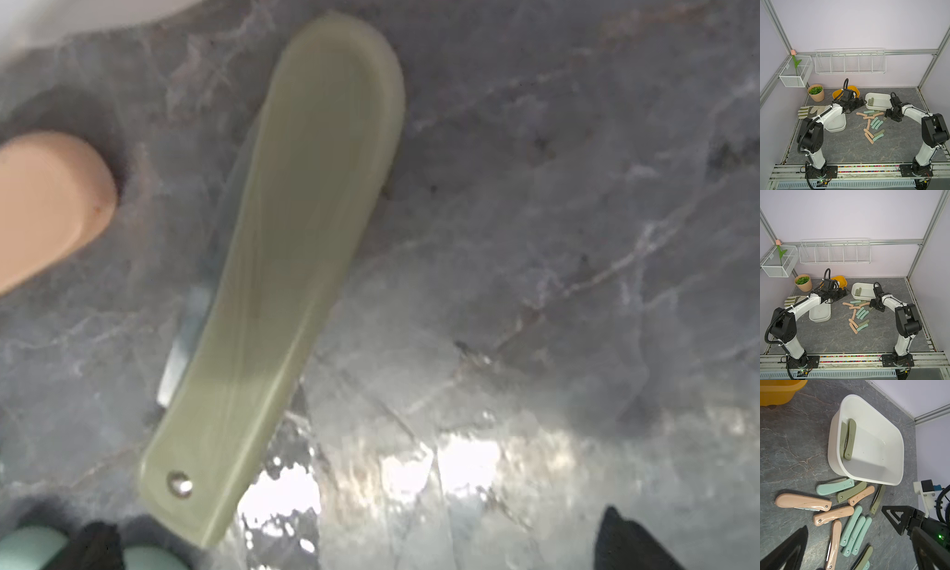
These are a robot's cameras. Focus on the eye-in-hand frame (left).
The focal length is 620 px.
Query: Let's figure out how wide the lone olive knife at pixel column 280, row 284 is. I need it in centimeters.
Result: 2.5 cm.
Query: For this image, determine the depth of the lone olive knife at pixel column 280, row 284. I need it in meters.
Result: 0.115 m.
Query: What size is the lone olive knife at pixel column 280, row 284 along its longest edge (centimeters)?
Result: 10.2 cm.
